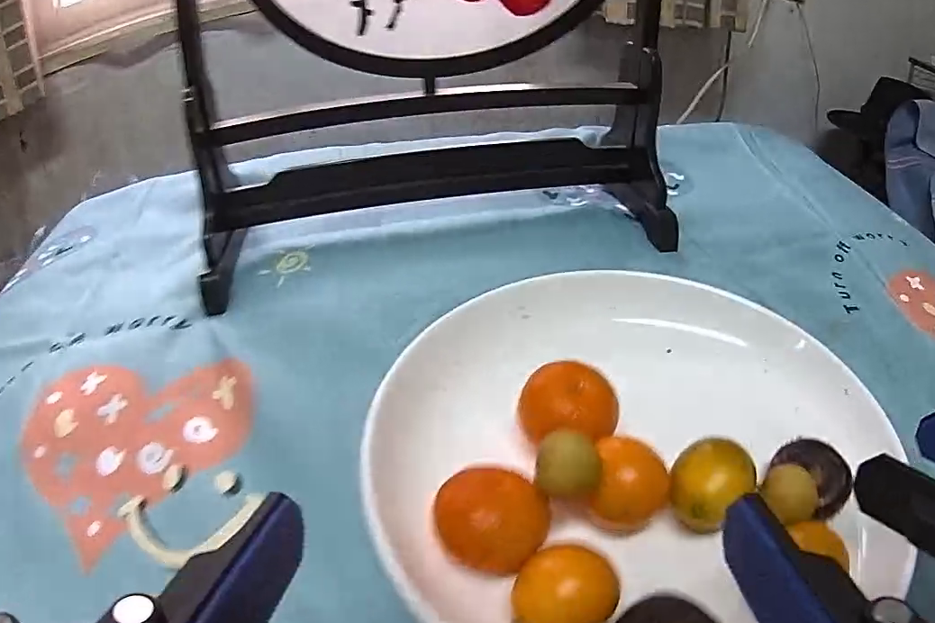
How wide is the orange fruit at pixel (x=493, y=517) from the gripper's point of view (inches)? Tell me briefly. Best guess: 1.7 inches.
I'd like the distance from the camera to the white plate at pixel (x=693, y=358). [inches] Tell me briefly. Somewhere near 12.2 inches.
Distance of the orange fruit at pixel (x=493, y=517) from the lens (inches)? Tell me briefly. Looks like 7.5 inches.
